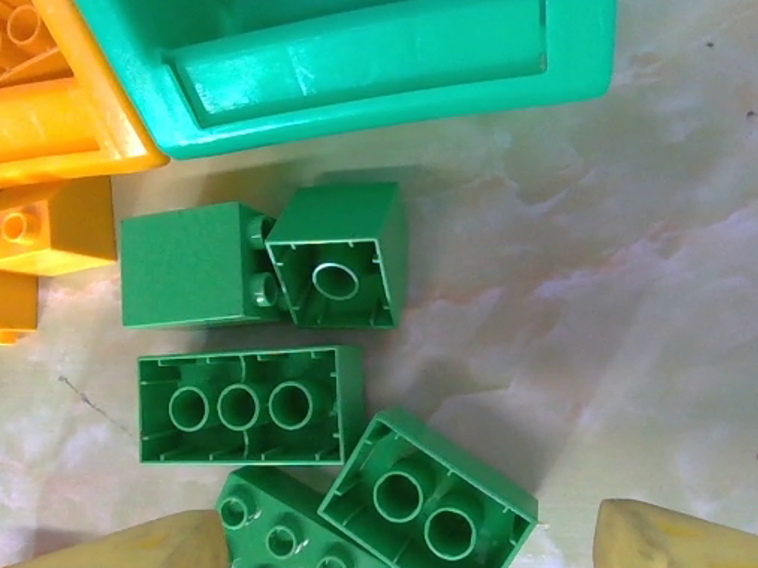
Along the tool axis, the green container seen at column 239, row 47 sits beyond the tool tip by 8.7 cm.
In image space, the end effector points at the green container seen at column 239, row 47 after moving up.
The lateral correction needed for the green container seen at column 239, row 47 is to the left.
